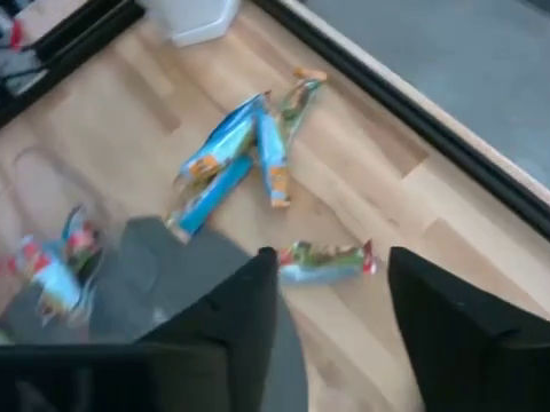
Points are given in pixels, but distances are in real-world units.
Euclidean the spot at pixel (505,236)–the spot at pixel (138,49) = 530 millimeters
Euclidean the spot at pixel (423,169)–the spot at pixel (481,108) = 1078 millimeters
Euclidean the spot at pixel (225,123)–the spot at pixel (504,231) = 313 millimeters
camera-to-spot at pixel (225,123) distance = 426 millimeters
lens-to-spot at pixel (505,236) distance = 342 millimeters
